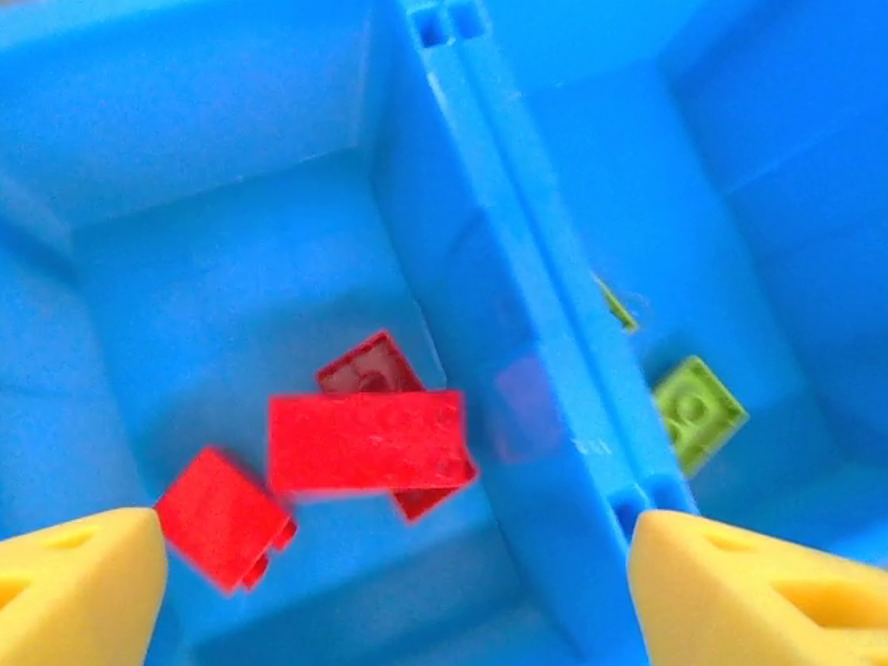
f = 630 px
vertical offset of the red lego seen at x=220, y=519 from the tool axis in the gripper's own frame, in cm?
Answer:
8.4 down
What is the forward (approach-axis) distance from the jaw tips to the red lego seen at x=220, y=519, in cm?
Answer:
8.8
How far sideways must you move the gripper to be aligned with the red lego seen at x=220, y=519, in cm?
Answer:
5.9 to the left
